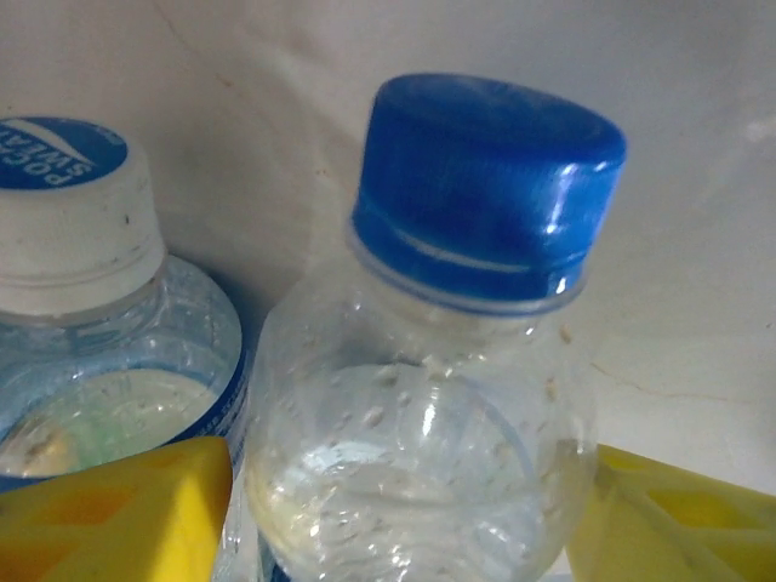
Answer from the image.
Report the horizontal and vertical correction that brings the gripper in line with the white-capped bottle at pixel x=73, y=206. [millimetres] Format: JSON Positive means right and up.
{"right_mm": -46, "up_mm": 53}

